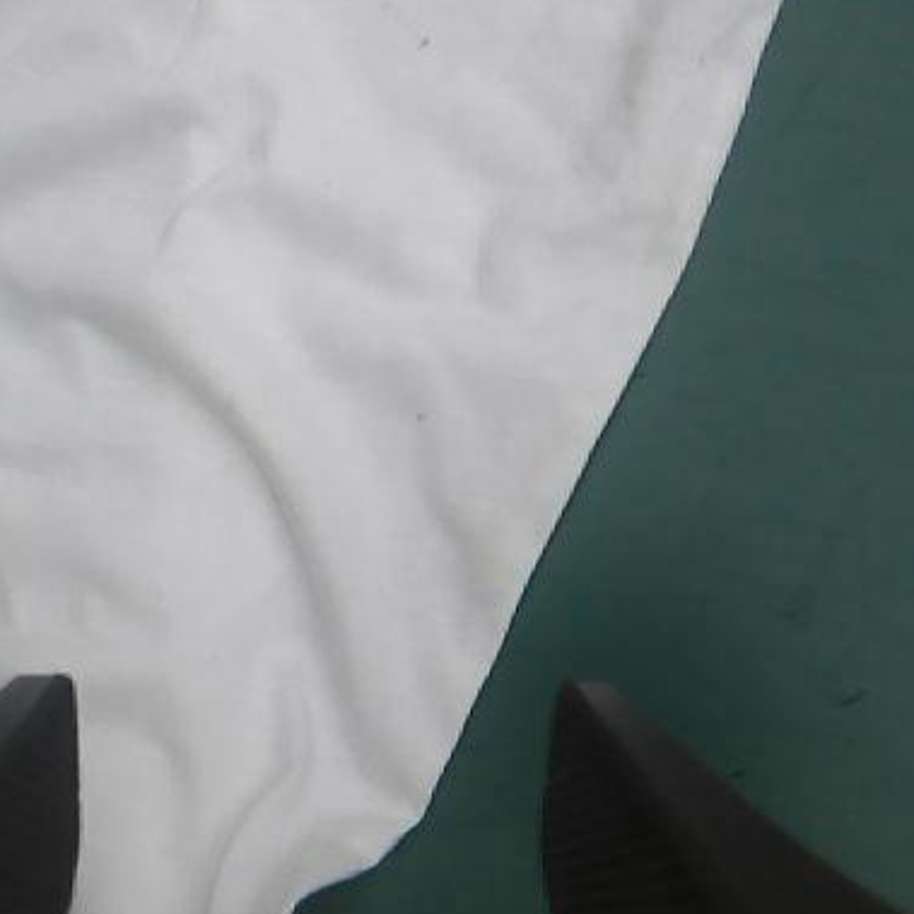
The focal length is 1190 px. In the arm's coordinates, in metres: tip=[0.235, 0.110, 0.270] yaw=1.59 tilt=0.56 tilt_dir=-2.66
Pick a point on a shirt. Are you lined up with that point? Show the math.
Shirt: pixel (136, 290)
Where the gripper would land: (500, 677)
Error right in the picture: about -0.103 m
Error up in the picture: about 0.105 m
Picture right, in the arm's axes = (cos(yaw), sin(yaw)) = (cos(1.59), sin(1.59)) = (-0.019, 1.000)
Picture up, in the arm's axes = (-sin(yaw), cos(yaw)) = (-1.000, -0.019)
Move = error right * picture right + error up * picture up = -0.103 * (-0.019, 1.000) + 0.105 * (-1.000, -0.019) = (-0.103, -0.105) m
Goal = tip + move = (0.235, 0.110) + (-0.103, -0.105) = (0.132, 0.005) m
Length of the move = sqrt((-0.103)^2 + (-0.105)^2) = 0.147 m
Lined up (within 0.02 m)? 0.147 >= 0.02, so no
